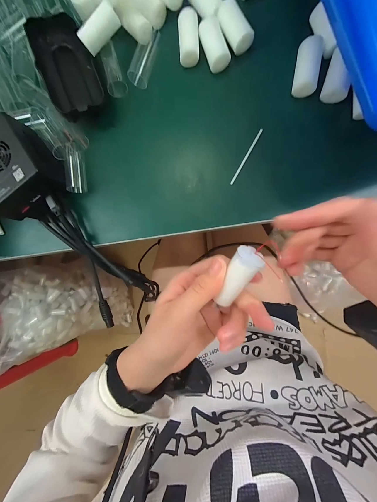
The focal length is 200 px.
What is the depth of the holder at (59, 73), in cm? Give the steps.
Edges: (31, 17), (76, 121)
Actual size ~ 12.0 cm
Size in pixels = sqrt((76 - 31)**2 + (121 - 17)**2) = 113 px
Depth = focal length * actual size / size in pixels = 200 * 12.0 / 113 = 21.2 cm
